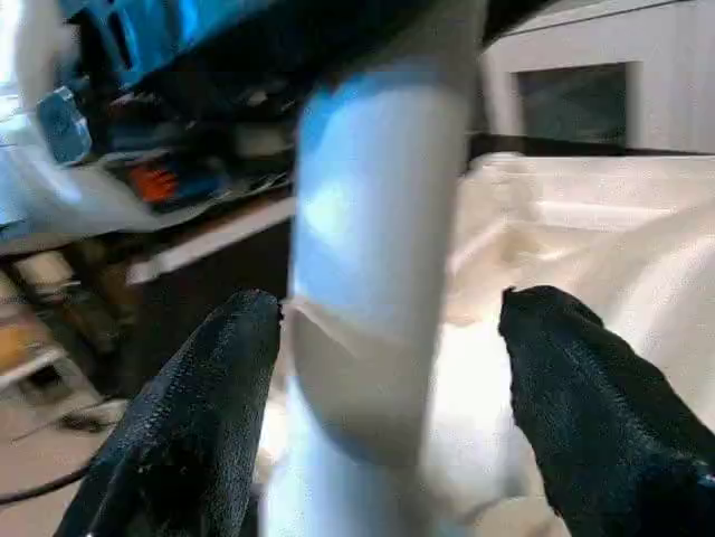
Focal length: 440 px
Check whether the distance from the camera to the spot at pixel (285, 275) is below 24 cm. No.
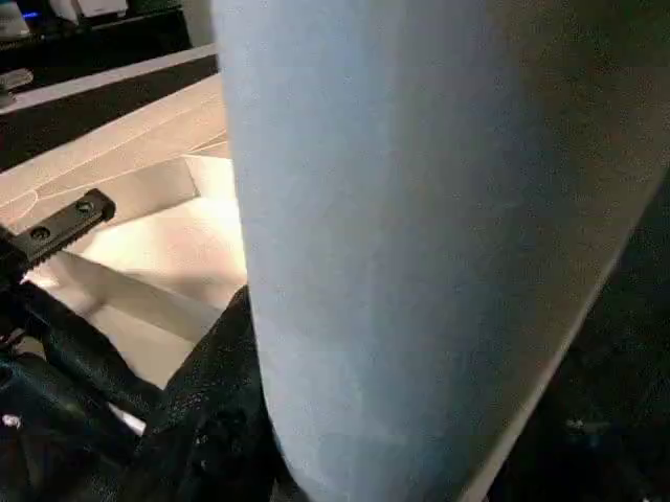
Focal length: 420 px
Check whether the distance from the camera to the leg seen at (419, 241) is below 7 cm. Yes.
